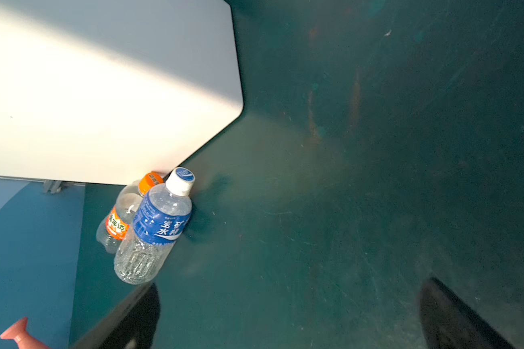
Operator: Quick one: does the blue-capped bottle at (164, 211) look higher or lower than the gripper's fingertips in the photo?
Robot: higher
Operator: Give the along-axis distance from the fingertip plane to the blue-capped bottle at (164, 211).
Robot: 207 mm
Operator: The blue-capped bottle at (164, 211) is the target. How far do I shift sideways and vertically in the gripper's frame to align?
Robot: left: 141 mm, then down: 136 mm
